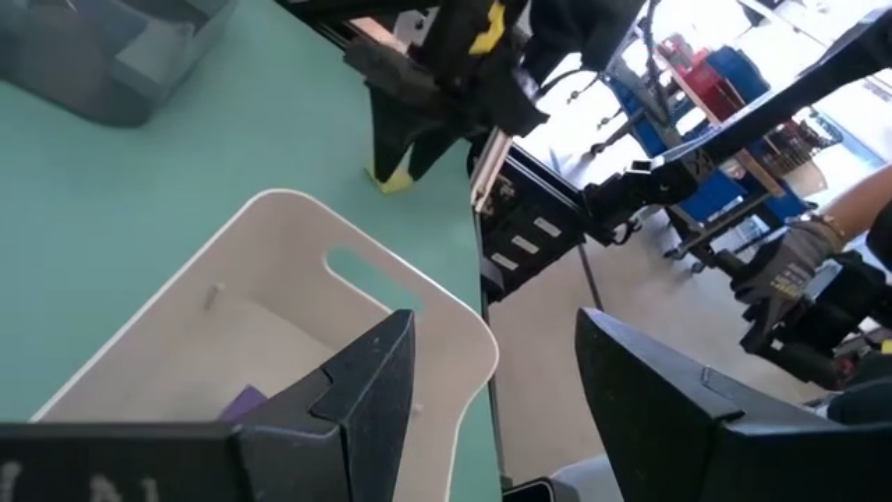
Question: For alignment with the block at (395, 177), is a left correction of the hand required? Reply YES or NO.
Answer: YES

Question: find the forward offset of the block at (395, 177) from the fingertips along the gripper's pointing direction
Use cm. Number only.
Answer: 30.0

